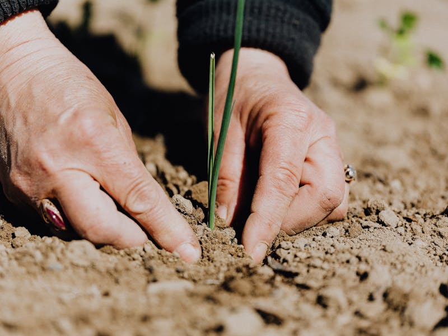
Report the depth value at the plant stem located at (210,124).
32.1 centimetres.
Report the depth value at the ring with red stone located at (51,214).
30.1 centimetres.
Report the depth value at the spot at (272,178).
32.7 centimetres.
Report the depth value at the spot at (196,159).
43.0 centimetres.
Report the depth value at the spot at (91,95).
31.5 centimetres.
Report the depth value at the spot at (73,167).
29.7 centimetres.
